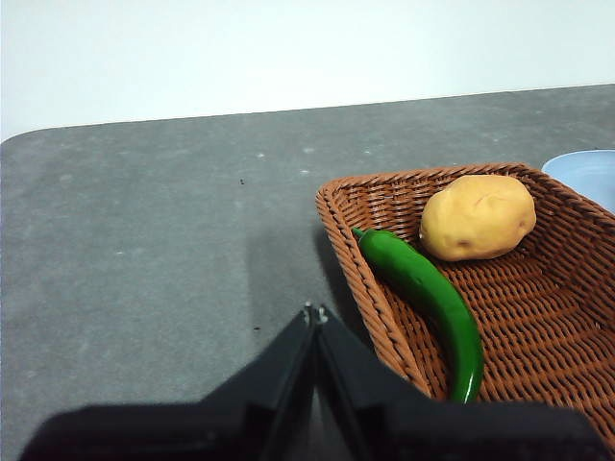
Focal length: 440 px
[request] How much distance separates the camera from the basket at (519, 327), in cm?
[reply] 28.2 cm.
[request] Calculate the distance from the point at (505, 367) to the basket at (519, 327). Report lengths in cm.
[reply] 3.9 cm.
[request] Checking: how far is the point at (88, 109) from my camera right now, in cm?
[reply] 68.8 cm.
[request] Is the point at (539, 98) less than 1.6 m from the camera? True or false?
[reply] True.
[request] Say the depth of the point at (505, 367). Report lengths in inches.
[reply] 10.0 in.
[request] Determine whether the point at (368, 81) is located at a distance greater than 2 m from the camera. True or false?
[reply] False.
